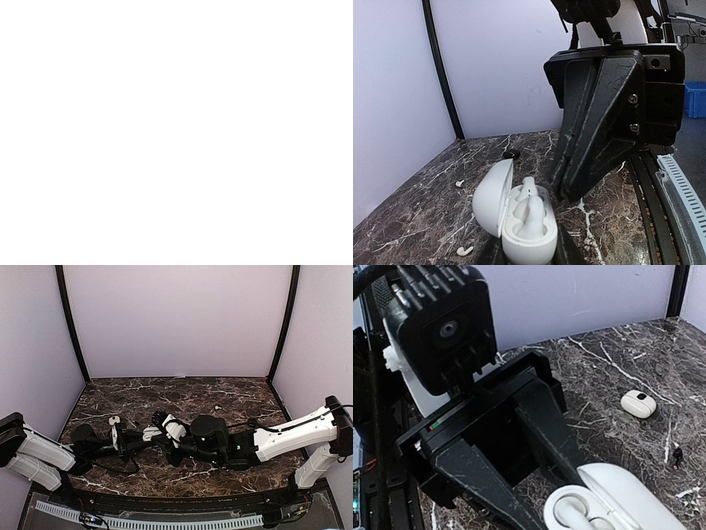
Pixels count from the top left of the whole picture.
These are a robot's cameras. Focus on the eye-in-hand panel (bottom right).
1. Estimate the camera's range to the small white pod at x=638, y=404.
43.8 centimetres
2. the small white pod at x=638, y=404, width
5.5 centimetres
